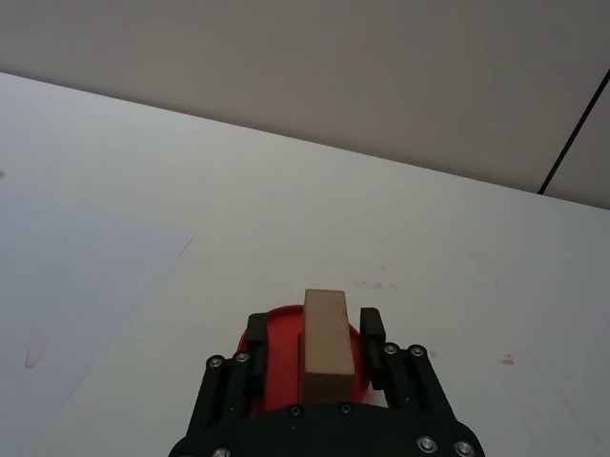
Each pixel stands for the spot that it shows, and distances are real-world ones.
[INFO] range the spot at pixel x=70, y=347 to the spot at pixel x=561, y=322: 28 cm.
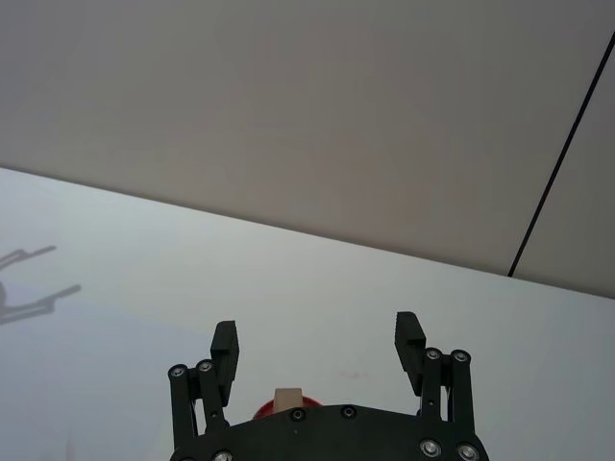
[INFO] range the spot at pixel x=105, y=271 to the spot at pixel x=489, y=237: 42 cm.
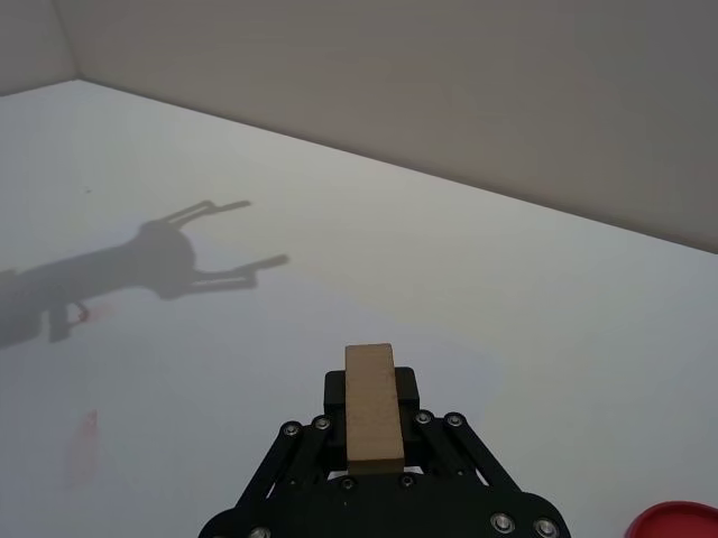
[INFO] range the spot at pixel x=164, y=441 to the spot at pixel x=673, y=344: 28 cm.
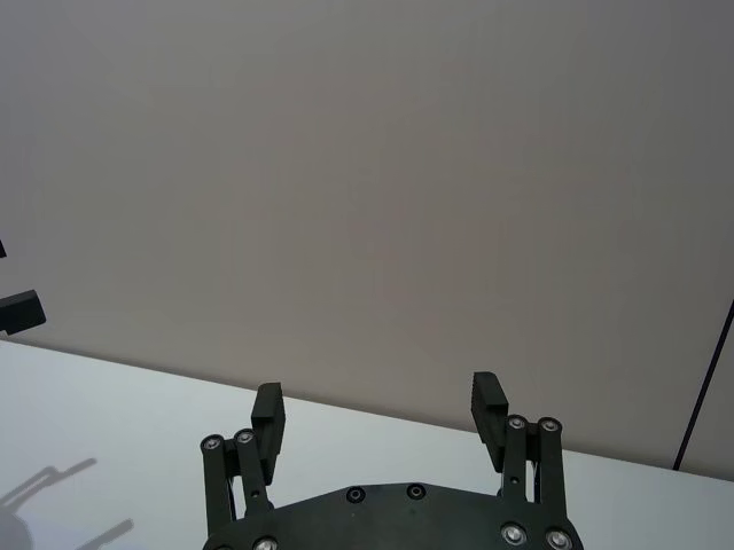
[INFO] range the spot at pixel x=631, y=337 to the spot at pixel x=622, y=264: 7 cm.
